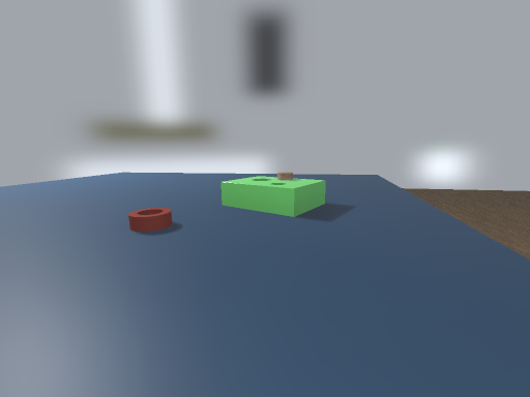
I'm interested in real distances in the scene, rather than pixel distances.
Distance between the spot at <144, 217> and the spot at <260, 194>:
173 mm
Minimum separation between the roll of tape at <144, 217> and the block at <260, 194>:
118 mm
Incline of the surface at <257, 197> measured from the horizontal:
90°
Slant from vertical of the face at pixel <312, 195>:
0°
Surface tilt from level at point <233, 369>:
0°
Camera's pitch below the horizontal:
11°
